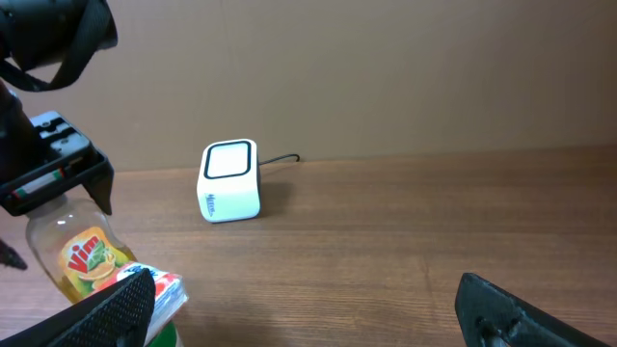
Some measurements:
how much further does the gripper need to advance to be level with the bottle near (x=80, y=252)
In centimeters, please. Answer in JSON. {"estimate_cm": 14.8}
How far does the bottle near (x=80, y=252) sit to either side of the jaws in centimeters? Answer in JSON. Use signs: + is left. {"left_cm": 20.1}
